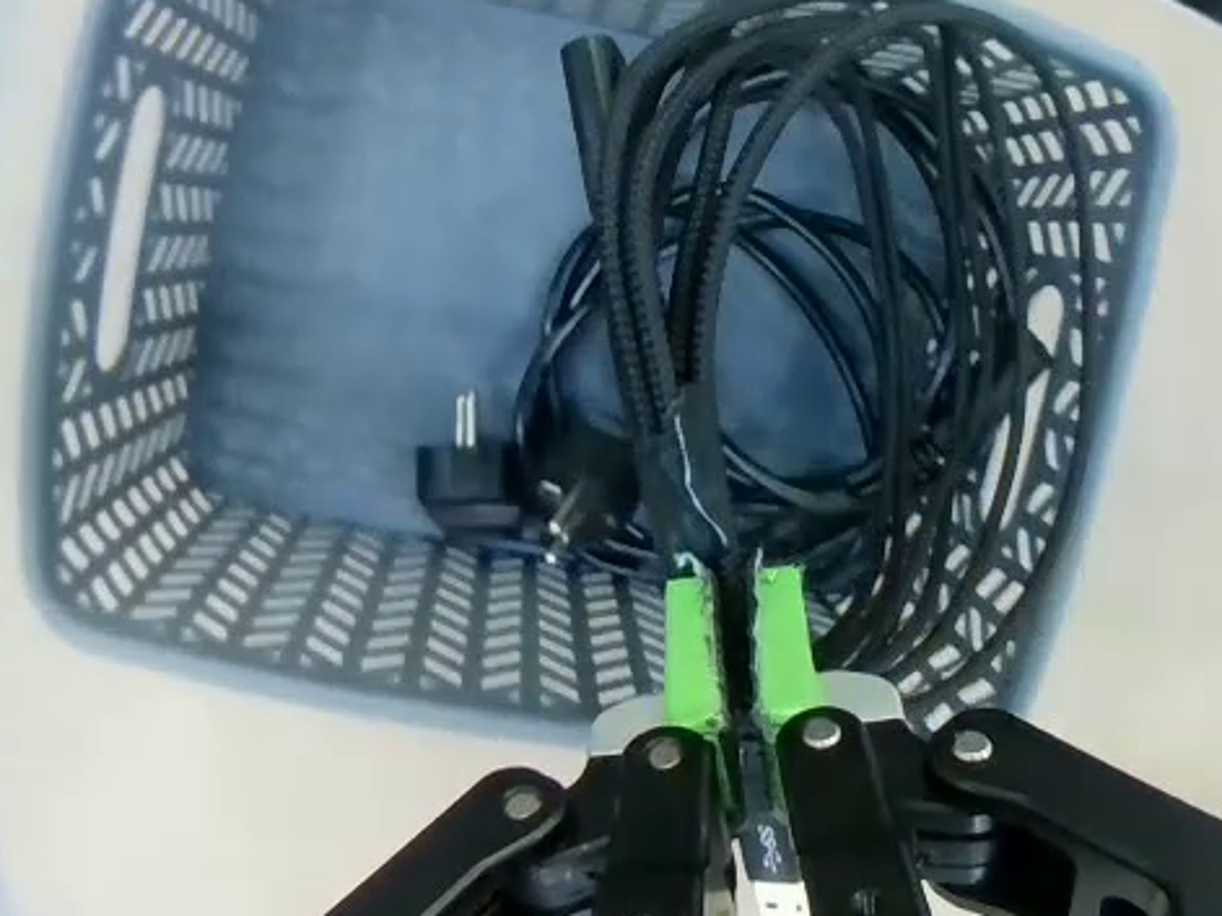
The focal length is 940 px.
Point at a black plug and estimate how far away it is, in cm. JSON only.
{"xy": [468, 496], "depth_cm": 31.3}
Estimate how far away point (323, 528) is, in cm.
33.0
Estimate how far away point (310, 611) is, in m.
0.27
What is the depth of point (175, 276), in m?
0.28
